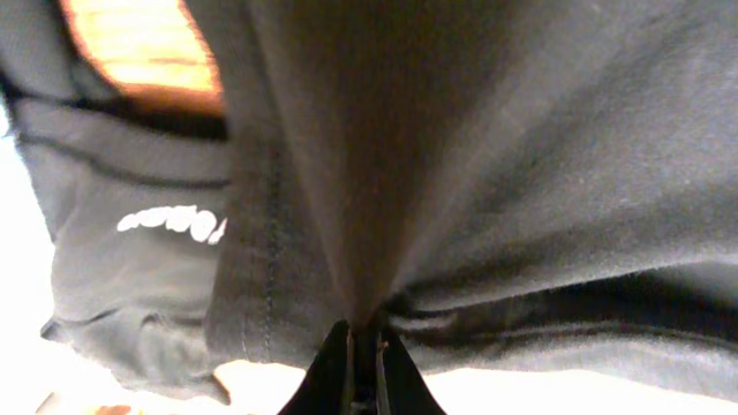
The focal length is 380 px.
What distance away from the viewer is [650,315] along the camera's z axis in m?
0.134

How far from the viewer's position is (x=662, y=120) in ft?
0.314

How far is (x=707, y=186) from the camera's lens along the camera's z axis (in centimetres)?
10.4

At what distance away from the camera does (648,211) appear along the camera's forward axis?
0.358 ft

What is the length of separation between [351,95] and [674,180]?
0.093m

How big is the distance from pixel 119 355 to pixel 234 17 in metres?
0.247

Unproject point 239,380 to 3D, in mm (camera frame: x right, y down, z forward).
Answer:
(-103, 135, 292)

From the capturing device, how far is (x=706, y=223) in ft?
0.353

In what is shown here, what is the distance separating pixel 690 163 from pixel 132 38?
15.8 centimetres

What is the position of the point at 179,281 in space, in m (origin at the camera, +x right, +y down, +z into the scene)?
(-0.083, 0.032, 0.162)

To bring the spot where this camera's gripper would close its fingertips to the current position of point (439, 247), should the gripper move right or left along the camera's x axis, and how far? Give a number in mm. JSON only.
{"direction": "right", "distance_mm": 24}

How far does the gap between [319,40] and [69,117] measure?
0.280 feet

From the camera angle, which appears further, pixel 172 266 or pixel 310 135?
pixel 172 266

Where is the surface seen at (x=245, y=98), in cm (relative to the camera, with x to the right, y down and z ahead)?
(-3.5, -3.1, 10.4)

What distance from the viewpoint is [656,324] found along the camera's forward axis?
0.133 m

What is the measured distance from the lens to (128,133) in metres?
0.110

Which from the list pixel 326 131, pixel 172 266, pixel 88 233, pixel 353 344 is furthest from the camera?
pixel 172 266

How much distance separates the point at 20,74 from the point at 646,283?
0.703ft

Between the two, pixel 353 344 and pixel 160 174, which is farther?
pixel 160 174

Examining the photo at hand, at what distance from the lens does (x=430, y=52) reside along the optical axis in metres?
0.089

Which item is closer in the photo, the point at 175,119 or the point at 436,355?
the point at 175,119

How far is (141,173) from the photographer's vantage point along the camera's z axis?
0.361 ft

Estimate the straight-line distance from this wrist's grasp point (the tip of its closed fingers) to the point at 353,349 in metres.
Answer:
0.017

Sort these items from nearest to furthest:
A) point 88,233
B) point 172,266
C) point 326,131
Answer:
1. point 326,131
2. point 88,233
3. point 172,266

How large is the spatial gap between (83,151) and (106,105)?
0.016 meters

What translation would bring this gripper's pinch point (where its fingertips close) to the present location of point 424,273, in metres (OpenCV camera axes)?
(0.020, -0.011, 0.035)

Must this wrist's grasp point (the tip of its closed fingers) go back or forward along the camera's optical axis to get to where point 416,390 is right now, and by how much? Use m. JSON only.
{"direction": "back", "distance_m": 0.034}
